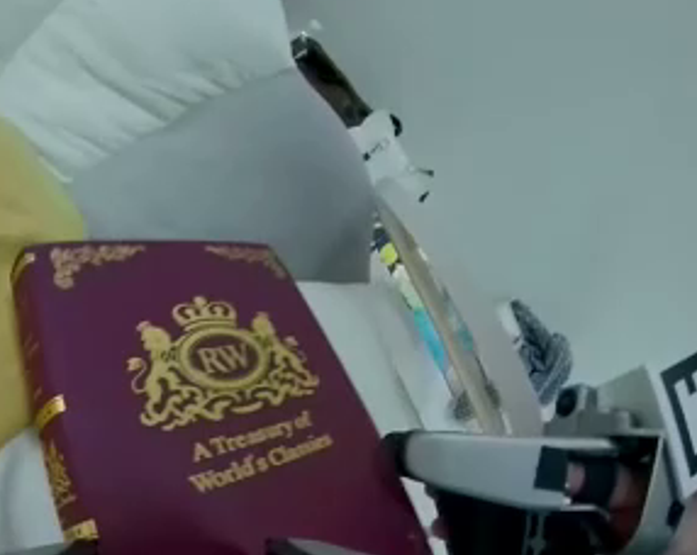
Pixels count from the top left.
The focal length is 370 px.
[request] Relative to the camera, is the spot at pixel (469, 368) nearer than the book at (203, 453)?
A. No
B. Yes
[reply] A
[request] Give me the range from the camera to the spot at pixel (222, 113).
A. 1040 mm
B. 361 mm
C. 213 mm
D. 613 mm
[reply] B
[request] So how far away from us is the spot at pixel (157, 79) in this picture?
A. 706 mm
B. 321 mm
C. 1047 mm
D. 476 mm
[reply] B
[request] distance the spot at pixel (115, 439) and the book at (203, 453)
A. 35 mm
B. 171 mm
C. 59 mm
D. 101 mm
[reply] A
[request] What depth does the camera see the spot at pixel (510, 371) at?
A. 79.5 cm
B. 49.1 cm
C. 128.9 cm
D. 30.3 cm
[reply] D
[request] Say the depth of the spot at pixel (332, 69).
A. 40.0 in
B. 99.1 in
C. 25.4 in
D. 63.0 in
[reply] A
